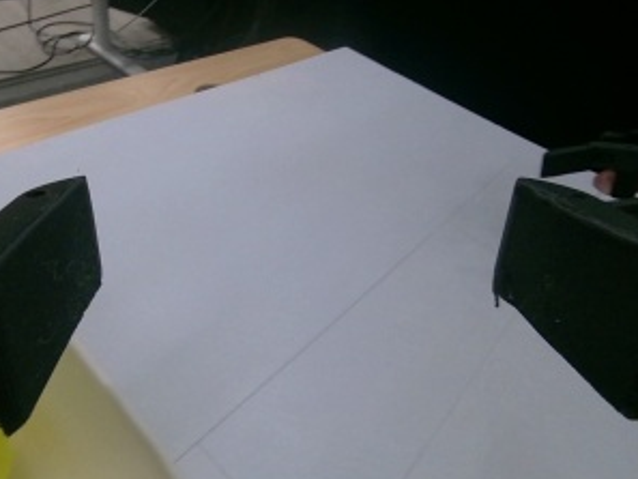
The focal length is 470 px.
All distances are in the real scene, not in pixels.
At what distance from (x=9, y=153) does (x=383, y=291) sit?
33.3 cm

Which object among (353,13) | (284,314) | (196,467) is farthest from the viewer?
(353,13)

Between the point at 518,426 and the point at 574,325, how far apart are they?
0.262 m

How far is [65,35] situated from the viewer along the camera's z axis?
200.9 cm

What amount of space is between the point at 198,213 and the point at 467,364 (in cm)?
23.2

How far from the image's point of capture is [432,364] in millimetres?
328

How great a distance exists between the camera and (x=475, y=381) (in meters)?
0.327

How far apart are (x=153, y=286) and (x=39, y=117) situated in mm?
279

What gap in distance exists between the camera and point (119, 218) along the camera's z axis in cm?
34.9

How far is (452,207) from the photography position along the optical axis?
1.557ft

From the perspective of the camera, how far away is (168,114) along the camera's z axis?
47.4cm

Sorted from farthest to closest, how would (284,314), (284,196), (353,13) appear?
(353,13), (284,196), (284,314)

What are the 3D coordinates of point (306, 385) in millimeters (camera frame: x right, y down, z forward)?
(-9, 91, 289)

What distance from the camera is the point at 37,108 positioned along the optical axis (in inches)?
18.30

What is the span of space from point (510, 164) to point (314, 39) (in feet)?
3.980

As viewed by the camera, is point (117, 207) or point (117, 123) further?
point (117, 123)

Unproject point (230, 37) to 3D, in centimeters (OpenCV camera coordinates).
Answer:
(-35.7, -81.5, 185.1)

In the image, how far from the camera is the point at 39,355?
0.233 feet

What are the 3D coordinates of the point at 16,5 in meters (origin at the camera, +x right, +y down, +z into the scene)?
(-1.486, -1.154, 2.128)

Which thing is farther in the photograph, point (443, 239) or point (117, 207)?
point (443, 239)

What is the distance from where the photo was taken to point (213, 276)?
33.3 centimetres

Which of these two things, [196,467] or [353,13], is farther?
[353,13]

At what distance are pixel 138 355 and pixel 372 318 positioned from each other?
0.539ft
